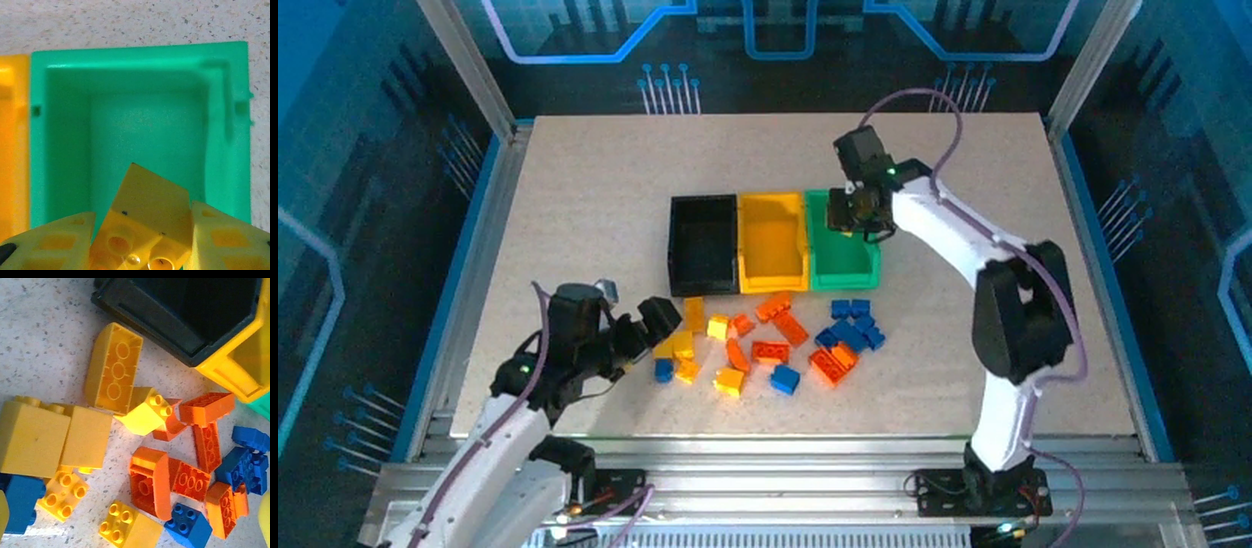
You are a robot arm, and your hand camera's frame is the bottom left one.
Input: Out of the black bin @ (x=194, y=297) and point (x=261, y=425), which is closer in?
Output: The black bin @ (x=194, y=297).
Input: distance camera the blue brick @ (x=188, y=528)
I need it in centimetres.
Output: 26.0 centimetres.
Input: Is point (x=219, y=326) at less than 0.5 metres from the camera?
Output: Yes.
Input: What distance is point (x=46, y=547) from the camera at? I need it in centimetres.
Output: 18.6 centimetres.
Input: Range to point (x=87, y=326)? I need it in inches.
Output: 7.7 inches.
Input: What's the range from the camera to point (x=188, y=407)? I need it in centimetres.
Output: 27.0 centimetres.
